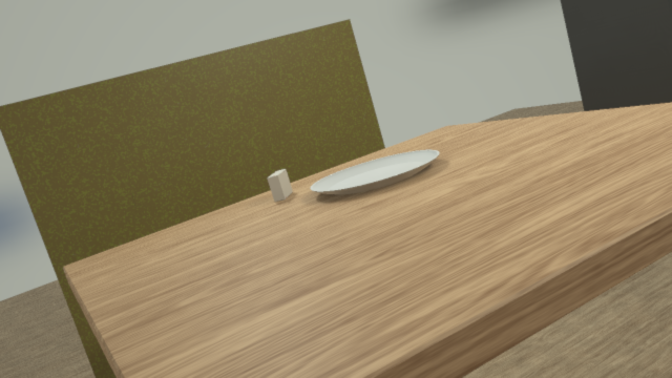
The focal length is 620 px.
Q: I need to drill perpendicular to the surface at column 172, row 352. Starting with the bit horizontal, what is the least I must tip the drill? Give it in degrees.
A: 90°
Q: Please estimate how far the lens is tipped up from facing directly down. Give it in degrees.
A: 80°
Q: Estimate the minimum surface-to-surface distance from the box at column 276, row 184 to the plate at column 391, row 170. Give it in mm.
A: 54 millimeters
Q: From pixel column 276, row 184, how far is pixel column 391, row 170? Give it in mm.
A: 171 millimeters
